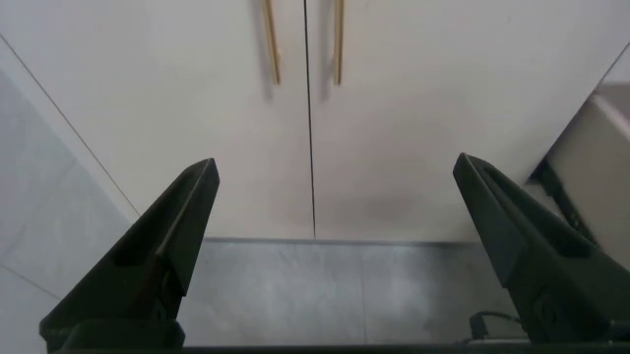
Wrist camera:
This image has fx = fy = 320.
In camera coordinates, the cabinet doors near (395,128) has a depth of fifty centimetres.
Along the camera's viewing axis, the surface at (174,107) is forty-six centimetres out.
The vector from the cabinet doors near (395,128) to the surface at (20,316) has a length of sixty-three centimetres.
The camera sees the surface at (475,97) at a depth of forty-five centimetres.
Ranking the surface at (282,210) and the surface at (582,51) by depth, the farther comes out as the surface at (282,210).
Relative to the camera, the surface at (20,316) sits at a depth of forty-eight centimetres.
